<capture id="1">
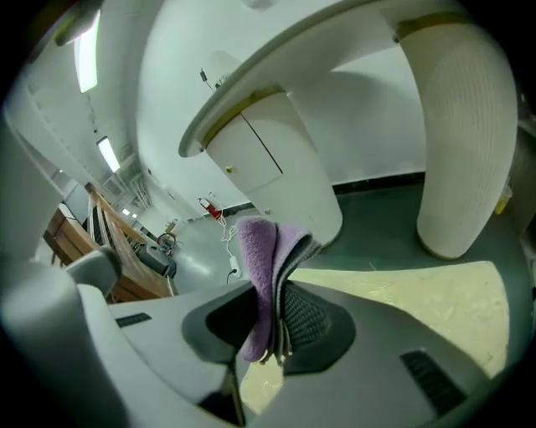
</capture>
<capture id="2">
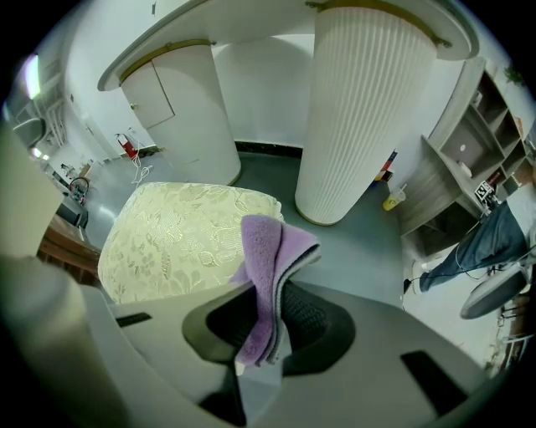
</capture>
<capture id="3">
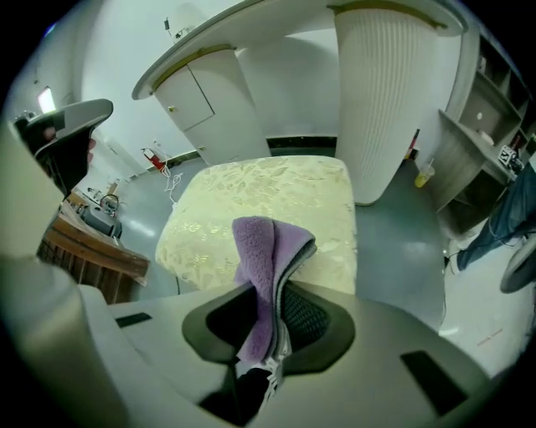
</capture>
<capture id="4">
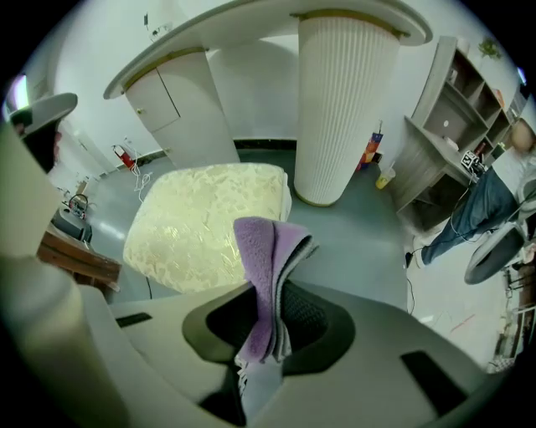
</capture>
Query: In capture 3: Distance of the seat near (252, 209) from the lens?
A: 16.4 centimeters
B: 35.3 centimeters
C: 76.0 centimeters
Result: A: 16.4 centimeters
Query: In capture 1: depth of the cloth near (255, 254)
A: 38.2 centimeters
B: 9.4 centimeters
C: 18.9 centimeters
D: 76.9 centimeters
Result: B: 9.4 centimeters
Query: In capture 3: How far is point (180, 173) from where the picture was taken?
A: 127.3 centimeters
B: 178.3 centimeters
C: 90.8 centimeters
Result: A: 127.3 centimeters
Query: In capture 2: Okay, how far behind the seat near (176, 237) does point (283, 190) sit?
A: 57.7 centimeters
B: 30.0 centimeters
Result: A: 57.7 centimeters
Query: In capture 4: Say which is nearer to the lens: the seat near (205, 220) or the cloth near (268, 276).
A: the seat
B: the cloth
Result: B: the cloth
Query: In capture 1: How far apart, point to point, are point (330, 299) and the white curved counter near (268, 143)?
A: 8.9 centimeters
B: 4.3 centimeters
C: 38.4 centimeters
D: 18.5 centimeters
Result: C: 38.4 centimeters
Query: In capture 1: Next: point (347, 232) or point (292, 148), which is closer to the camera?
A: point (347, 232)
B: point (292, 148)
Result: B: point (292, 148)
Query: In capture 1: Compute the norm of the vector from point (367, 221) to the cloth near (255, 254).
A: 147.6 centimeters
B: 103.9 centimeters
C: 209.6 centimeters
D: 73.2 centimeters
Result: D: 73.2 centimeters
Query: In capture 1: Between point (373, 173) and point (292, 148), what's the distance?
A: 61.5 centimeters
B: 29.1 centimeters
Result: A: 61.5 centimeters
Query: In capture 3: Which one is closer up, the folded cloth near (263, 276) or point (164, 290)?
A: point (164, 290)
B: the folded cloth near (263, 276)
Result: B: the folded cloth near (263, 276)
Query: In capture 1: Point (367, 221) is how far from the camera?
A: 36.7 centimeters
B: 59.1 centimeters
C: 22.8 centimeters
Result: B: 59.1 centimeters
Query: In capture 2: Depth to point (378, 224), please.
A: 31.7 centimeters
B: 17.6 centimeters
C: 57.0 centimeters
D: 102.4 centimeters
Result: C: 57.0 centimeters
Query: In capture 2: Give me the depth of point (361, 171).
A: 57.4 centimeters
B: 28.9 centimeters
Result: B: 28.9 centimeters
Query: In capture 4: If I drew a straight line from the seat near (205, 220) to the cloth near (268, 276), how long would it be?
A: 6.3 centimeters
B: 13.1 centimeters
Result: B: 13.1 centimeters
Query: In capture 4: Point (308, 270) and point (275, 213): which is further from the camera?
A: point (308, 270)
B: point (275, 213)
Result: A: point (308, 270)
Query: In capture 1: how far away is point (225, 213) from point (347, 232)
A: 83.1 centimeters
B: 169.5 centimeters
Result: B: 169.5 centimeters
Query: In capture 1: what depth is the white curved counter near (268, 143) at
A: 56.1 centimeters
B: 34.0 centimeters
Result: B: 34.0 centimeters
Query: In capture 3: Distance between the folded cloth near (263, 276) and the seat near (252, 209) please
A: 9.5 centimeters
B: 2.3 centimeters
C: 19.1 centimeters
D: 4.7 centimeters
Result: A: 9.5 centimeters
